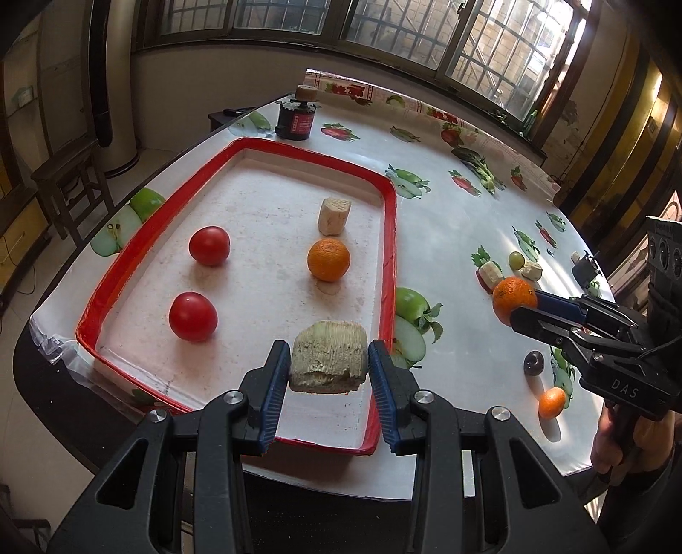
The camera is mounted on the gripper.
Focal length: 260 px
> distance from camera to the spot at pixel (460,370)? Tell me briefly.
Somewhere near 20.2 centimetres.
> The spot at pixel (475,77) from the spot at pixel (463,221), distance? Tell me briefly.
Around 146.2 centimetres, point to point.
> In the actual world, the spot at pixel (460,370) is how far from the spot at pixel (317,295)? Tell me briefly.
Estimated: 14.3 centimetres.
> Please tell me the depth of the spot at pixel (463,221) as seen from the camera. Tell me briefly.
About 35.3 centimetres.
